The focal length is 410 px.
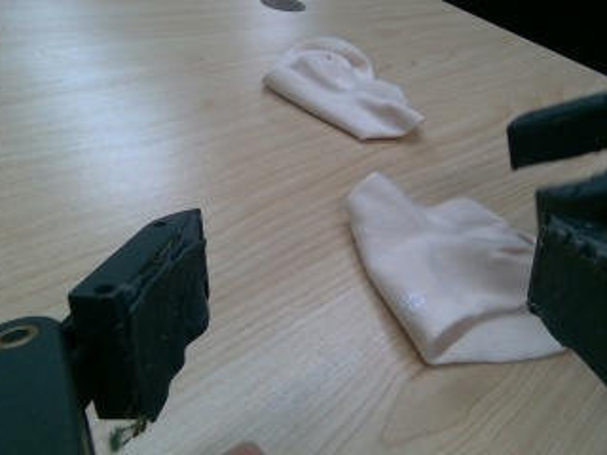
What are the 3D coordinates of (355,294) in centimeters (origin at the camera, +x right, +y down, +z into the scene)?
(2.3, 2.9, 17.8)

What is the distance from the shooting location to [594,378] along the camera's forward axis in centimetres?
16.2

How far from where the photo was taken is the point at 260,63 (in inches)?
13.07

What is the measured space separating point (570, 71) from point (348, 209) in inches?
15.17

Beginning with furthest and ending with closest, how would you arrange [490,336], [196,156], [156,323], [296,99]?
[296,99] > [196,156] > [490,336] > [156,323]

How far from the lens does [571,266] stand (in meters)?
0.079

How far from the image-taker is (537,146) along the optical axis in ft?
0.542

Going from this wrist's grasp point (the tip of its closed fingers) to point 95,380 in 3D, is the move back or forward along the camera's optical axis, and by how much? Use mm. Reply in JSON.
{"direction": "back", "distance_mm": 44}

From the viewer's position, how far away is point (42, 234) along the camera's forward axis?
181mm

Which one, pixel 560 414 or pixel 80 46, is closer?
pixel 560 414

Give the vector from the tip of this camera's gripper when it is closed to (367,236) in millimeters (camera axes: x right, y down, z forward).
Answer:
(14, -3, 83)

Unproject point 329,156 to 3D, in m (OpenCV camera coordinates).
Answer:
(0.016, -0.043, 0.251)

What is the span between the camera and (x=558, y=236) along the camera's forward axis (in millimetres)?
82

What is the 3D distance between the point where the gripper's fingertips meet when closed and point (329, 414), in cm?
6.4

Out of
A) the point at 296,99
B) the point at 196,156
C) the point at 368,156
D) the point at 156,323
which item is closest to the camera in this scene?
the point at 156,323

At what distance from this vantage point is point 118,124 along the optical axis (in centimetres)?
24.6

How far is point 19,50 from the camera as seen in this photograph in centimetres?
29.3

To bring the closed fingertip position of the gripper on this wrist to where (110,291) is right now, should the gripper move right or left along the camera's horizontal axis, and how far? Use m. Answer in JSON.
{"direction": "left", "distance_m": 0.047}

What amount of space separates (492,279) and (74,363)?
16.8 centimetres

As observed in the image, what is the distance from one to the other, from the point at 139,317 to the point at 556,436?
15.3 cm

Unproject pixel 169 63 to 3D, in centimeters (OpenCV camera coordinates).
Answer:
(-9.8, -12.1, 31.0)

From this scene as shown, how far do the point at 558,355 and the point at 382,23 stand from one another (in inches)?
15.73

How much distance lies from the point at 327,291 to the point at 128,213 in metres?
0.100

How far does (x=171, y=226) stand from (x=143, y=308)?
24mm

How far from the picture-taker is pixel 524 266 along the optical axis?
7.20 inches

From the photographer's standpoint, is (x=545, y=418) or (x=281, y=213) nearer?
(x=545, y=418)

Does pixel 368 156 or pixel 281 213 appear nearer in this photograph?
pixel 281 213
